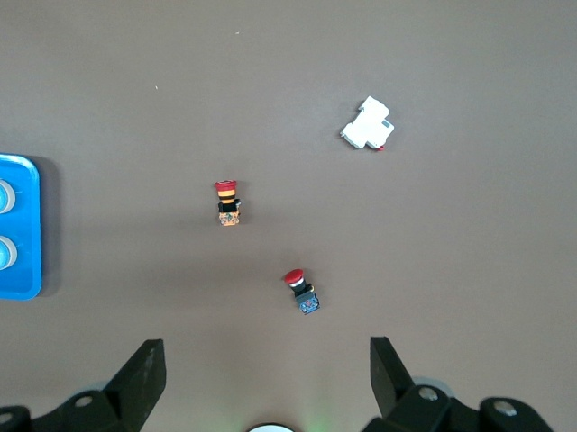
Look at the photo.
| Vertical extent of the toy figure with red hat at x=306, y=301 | 3.3 cm |
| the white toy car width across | 8.2 cm |
